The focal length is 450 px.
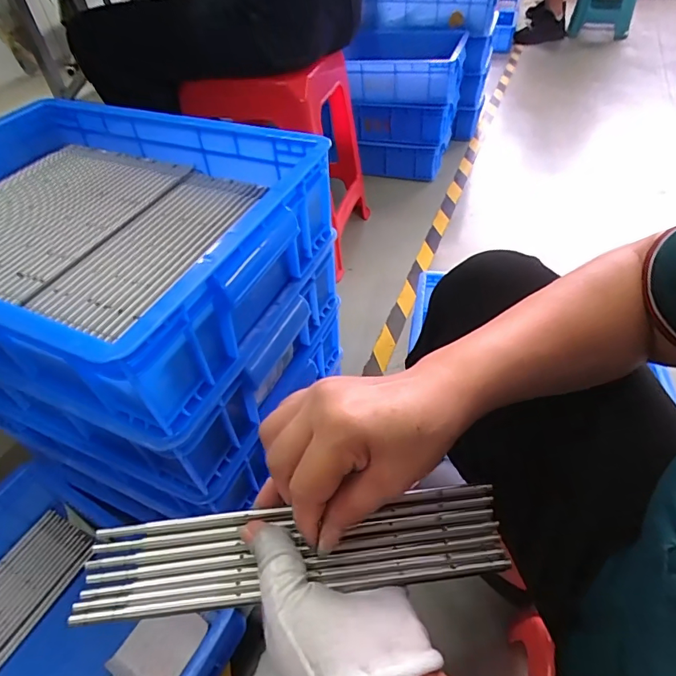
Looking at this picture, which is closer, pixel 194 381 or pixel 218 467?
pixel 194 381

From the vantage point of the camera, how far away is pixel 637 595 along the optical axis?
8.73 inches

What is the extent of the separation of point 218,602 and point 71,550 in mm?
569

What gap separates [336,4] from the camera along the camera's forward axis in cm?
77.5

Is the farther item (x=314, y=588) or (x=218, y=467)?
(x=218, y=467)

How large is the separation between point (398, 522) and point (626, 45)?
243.6cm

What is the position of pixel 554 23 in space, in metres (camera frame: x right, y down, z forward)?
(1.033, -1.500, 2.150)

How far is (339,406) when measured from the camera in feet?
0.815

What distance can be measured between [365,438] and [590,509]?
25.1 centimetres

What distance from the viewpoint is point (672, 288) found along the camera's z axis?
278 mm

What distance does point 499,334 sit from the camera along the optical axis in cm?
30.7

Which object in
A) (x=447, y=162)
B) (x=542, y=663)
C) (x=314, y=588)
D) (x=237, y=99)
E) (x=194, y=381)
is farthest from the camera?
(x=447, y=162)

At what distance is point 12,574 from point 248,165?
677 millimetres

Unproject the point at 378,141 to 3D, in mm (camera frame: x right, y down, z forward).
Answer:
(116, -565, 1297)

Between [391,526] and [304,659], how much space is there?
0.098 metres

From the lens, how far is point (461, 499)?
303mm

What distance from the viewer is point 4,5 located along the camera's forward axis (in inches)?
49.85

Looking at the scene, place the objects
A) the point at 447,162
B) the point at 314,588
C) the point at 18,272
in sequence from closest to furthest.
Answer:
1. the point at 314,588
2. the point at 18,272
3. the point at 447,162

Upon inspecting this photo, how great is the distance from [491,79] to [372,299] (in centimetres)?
135.7

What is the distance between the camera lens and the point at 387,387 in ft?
0.880

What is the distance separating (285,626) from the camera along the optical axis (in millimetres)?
221

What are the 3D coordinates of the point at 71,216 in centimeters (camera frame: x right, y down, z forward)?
(-26.5, -12.1, 44.9)
